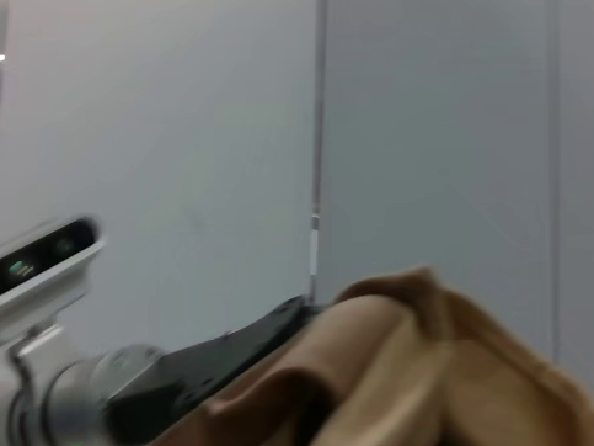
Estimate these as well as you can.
As seen in the photo, which lies farther from the camera: the spot at pixel (510, 101) or the spot at pixel (36, 26)?

the spot at pixel (36, 26)

Is it the case that the spot at pixel (48, 249) is closer to the camera than the spot at pixel (221, 235)?

yes

Straight-line distance, the spot at pixel (36, 26) to the spot at pixel (510, 101)?

approx. 52.5 centimeters

please estimate depth for the spot at pixel (215, 169)

approx. 93.7 centimeters

How much distance separates the camera from the spot at pixel (283, 28)?

approx. 100.1 centimeters

